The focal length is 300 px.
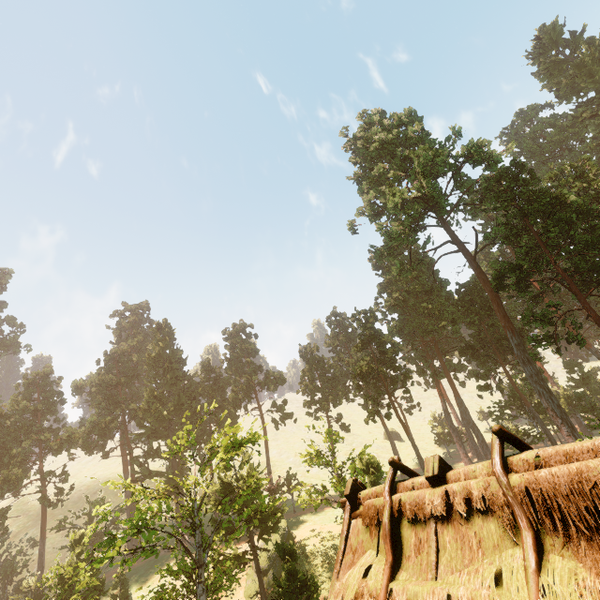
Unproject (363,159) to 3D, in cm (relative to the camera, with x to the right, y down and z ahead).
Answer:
(995, -2203, 4716)

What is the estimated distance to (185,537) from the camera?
1777cm

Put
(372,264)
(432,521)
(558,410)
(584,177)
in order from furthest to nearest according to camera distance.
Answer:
1. (372,264)
2. (584,177)
3. (558,410)
4. (432,521)

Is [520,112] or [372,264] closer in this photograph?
[372,264]

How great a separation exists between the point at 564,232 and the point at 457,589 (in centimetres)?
3548

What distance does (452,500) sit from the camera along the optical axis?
4.09m

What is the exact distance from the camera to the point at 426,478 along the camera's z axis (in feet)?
15.0

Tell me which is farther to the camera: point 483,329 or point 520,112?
point 520,112

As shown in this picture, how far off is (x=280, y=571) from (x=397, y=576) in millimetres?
32321

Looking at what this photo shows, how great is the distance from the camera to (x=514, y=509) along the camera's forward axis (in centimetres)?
343

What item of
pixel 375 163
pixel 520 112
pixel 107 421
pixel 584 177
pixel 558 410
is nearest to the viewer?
pixel 558 410

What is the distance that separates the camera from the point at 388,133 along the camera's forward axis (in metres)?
42.9

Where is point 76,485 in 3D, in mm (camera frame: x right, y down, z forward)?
(-52405, 43396, 70312)

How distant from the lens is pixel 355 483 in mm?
6066

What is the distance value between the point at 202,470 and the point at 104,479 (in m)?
71.6

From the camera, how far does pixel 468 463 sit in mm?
40344

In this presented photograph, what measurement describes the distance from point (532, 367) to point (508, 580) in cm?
3476

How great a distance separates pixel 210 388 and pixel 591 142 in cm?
8081

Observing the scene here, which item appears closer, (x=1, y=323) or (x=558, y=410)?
(x=558, y=410)

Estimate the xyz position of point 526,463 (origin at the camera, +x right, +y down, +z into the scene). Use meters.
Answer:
(2.77, 2.00, 3.67)

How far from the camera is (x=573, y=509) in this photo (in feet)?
9.89

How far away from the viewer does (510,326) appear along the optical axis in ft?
106

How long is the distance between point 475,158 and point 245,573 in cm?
4848
